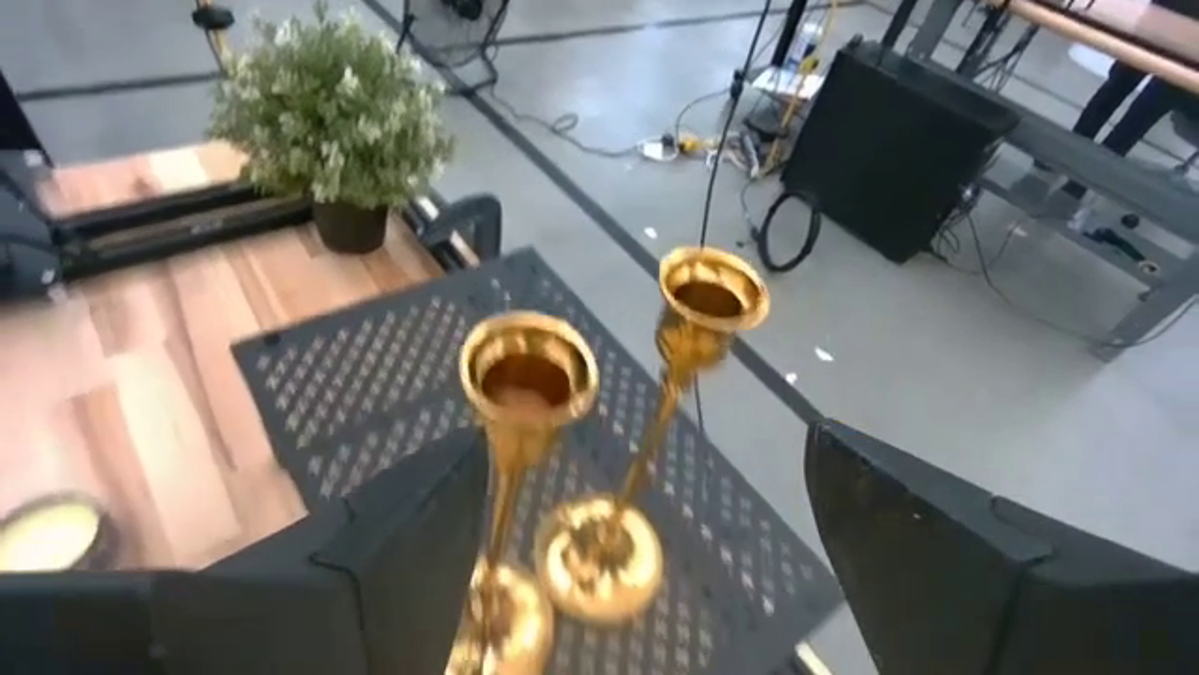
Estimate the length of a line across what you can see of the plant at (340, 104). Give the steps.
True size ~ 15.7 cm
Endpoints: (285, 194), (384, 35)
Apparent size = sqrt((384 - 285)**2 + (194 - 35)**2) = 187 px
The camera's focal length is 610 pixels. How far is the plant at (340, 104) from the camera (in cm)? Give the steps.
Depth = focal length * true size / apparent size = 610 * 15.7 / 187 = 51.2 cm
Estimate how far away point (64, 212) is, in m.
0.588
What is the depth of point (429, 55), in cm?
254.5
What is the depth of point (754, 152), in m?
2.550
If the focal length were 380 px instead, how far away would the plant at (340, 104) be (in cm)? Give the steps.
Depth = focal length * true size / apparent size = 380 * 15.7 / 187 = 31.9 cm
